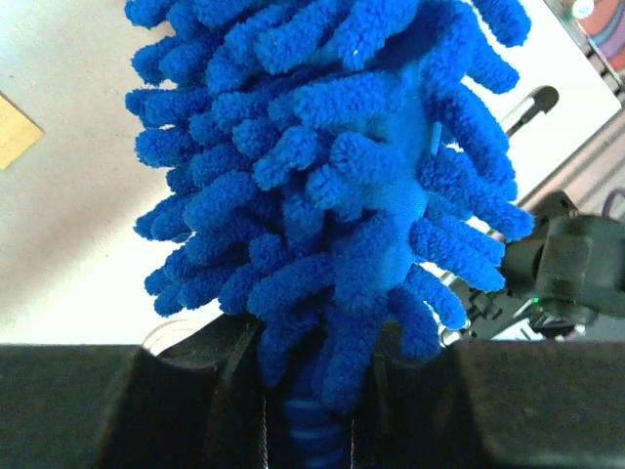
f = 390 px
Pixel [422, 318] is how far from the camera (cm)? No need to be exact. Approximately 8 cm.
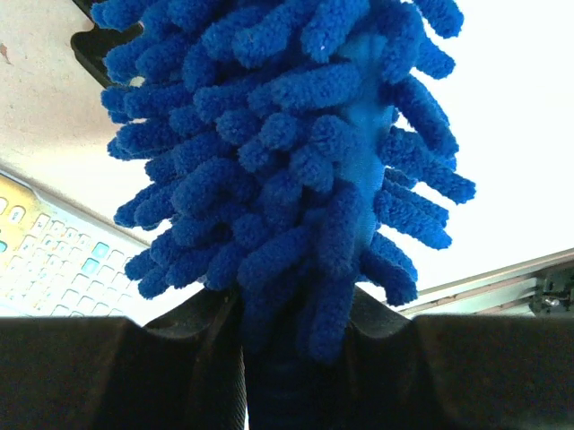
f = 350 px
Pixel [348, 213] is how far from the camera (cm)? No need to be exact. Approximately 8 cm.
